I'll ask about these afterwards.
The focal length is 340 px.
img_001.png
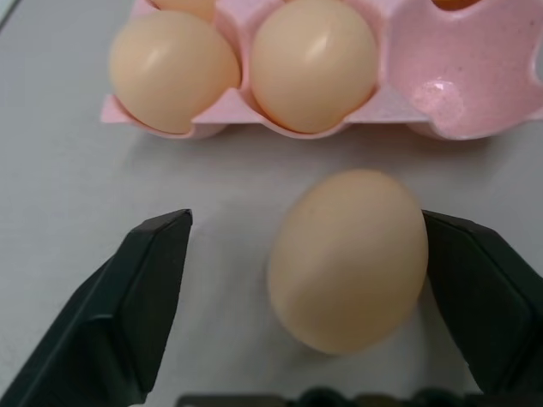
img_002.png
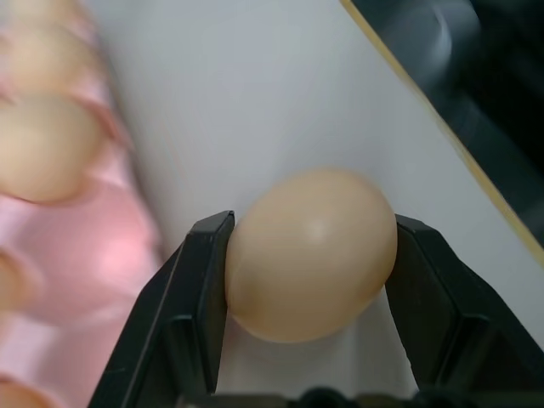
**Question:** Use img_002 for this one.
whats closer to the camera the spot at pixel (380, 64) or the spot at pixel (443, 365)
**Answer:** The spot at pixel (443, 365) is the nearer one.

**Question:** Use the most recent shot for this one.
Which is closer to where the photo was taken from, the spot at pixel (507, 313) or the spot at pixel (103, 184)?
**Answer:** It looks like the spot at pixel (507, 313) is nearer.

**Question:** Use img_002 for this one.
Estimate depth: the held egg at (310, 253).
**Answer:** About 7.5 cm from the camera.

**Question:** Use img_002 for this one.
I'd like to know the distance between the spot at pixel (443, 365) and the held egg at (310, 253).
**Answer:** roughly 3.5 cm

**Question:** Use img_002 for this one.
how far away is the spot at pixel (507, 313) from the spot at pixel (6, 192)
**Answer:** 14.8 cm

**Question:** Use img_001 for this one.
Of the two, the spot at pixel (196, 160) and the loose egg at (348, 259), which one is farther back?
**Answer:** The spot at pixel (196, 160) lies farther out.

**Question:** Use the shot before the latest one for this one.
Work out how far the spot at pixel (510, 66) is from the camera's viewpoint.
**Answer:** 9.9 cm.

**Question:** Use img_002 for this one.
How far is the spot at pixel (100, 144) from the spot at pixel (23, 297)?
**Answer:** That's roughly 5.9 cm.

